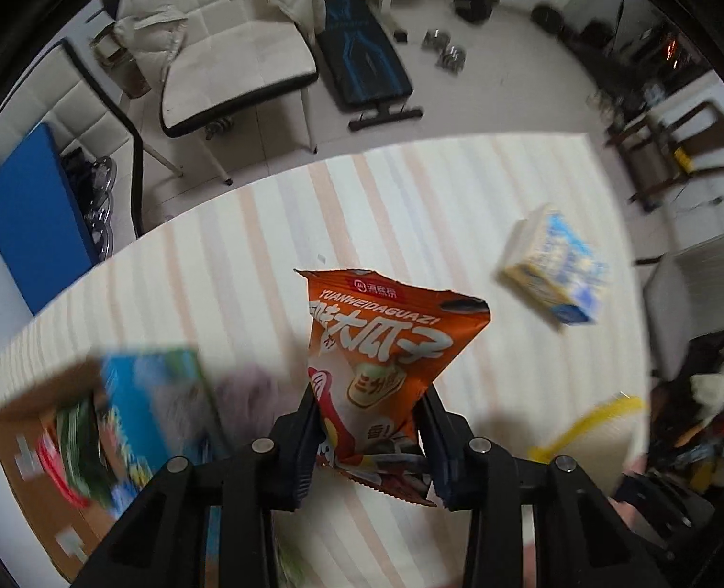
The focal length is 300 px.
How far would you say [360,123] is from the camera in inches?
36.96

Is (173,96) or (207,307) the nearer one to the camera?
(207,307)

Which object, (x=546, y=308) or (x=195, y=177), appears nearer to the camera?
(x=546, y=308)

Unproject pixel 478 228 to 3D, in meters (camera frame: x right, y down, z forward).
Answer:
(0.096, -0.055, 0.225)

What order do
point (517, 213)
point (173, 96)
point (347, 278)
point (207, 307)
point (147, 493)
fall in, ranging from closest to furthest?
point (147, 493)
point (347, 278)
point (207, 307)
point (517, 213)
point (173, 96)

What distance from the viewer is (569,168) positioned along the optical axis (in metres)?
0.24

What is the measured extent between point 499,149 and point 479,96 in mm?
1157

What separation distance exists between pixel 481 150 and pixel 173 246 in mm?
283

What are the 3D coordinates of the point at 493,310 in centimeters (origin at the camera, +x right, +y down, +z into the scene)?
(10.6, 1.2, 21.9)

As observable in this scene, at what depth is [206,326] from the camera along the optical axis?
0.20 metres

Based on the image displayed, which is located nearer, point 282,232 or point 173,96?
point 282,232

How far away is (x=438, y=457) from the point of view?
0.07 meters

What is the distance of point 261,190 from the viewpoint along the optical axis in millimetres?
215

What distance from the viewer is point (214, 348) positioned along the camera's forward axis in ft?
0.66

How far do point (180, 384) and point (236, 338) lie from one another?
5.7cm

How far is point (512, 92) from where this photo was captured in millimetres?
1043

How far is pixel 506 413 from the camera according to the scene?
8.38 inches

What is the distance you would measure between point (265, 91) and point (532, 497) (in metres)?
0.78

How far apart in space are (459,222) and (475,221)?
0.01 meters

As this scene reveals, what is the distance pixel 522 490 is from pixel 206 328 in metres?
0.22

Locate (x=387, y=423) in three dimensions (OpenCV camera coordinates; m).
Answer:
(0.008, 0.041, 0.086)

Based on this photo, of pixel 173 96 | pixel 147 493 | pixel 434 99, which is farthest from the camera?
pixel 434 99

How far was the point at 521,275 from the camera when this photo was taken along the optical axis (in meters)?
0.20
